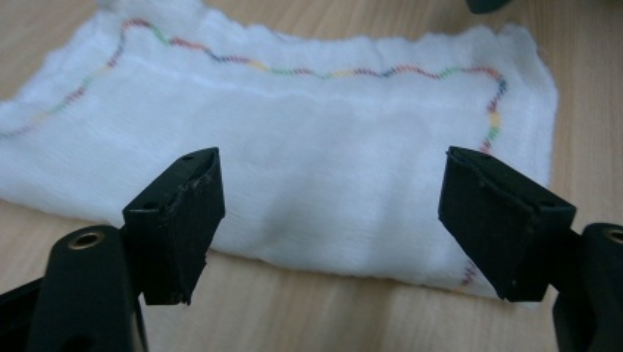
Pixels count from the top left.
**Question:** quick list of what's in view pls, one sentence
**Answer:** A white cloth with multicoloured zigzag stitching on a light wood-grain surface, two black gripper fingers, and part of a dark object at the top right edge.

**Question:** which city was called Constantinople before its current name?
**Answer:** Istanbul

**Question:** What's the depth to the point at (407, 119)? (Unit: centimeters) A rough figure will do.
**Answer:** About 18 centimeters.

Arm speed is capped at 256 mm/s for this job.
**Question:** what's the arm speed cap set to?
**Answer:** The arm speed is capped at 256 mm/s.

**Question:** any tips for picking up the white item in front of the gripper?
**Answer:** Pinch a raised edge or fold gently and lift slowly, since it's soft and will sag.

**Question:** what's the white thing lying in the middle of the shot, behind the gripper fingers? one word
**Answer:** Cloth

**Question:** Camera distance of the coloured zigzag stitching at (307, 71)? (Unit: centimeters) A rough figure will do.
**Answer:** About 19 centimeters.

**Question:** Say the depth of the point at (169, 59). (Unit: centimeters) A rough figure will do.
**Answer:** About 20 centimeters.

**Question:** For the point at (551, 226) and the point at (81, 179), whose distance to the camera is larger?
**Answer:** The point at (81, 179).

